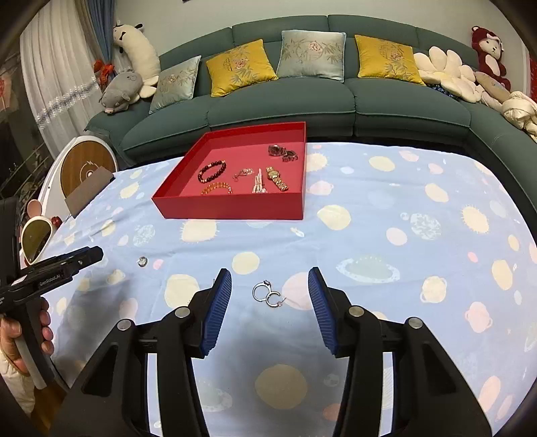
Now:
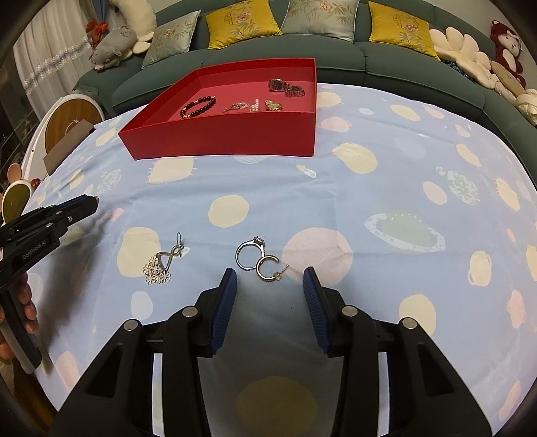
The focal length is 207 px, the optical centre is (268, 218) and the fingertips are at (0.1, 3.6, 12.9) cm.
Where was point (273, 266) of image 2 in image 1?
[276, 298]
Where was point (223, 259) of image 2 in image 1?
[245, 295]
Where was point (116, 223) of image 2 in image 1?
[159, 271]
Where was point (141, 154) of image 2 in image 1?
[171, 215]
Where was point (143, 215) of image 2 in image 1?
[181, 265]
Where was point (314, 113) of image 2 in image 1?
[303, 187]
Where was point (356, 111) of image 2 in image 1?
[338, 171]
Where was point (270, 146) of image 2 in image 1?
[271, 215]
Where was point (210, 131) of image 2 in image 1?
[228, 205]
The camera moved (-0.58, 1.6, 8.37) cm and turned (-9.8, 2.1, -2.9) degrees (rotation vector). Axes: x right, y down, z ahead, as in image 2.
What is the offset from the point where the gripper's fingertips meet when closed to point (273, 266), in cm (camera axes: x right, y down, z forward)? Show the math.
In image 1: (276, 298)
Lens distortion: small
Corrected for the turn = (276, 298) rotated by (9.8, -2.1, 2.9) degrees = (265, 260)
Parallax in x = 265 − 273 = -8 px, too small to triangulate
Depth ≈ 13.5 cm
Right of the camera = (x − centre x) × depth / focal length = (273 − 268) × 13.5 / 207 = 0.3 cm
Down from the camera = (y − centre y) × depth / focal length = (266 − 218) × 13.5 / 207 = 3.1 cm
From the fingertips = (right, down, depth) − fingertips = (0.3, 3.1, 13.5) − (0.1, 3.6, 12.9) = (0.2, -0.5, 0.6) cm
Would closing now pinch that exact spot? maybe
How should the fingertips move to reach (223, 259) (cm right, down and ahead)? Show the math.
In image 1: (245, 295)
Lens distortion: too large to triangulate
Depth ≈ 14.3 cm
Right of the camera = (x − centre x) × depth / focal length = (223 − 268) × 14.3 / 207 = -3.1 cm
Down from the camera = (y − centre y) × depth / focal length = (259 − 218) × 14.3 / 207 = 2.8 cm
From the fingertips = (right, down, depth) − fingertips = (-3.1, 2.8, 14.3) − (0.1, 3.6, 12.9) = (-3.2, -0.8, 1.4) cm
Would closing now pinch that exact spot? no
